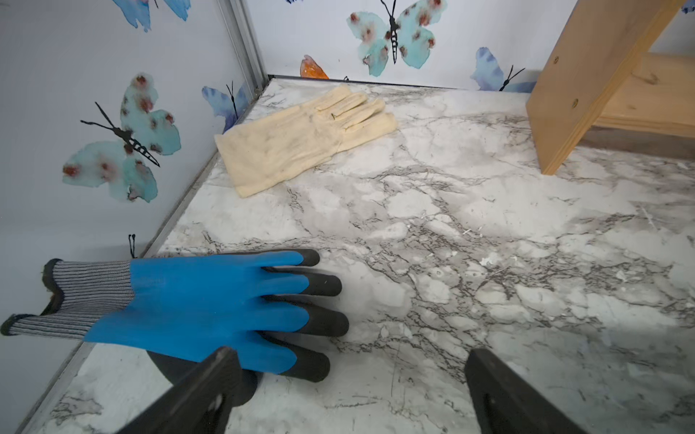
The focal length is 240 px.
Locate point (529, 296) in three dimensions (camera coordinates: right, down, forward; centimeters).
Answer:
(15.9, 6.2, 21.7)

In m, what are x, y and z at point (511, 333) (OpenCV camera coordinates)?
(0.133, 0.087, 0.201)

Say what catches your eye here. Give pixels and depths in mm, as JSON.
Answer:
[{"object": "cream glove", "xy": [300, 139], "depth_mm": 345}, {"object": "blue glove", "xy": [195, 300], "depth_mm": 203}]

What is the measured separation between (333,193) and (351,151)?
0.240ft

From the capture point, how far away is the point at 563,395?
177mm

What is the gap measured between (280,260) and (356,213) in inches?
3.89

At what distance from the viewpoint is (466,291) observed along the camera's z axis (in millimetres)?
222

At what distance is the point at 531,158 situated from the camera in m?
0.311

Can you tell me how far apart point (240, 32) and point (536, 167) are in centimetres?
51.1

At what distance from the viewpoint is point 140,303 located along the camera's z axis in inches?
7.98

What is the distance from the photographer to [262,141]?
0.346 metres

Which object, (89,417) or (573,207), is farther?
(573,207)

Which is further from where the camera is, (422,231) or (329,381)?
(422,231)

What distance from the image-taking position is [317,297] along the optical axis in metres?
0.225

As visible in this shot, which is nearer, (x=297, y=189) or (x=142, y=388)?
(x=142, y=388)

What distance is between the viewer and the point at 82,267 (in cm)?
21.5

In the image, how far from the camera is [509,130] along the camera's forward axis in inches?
13.55

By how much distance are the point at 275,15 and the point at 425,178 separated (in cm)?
37.1
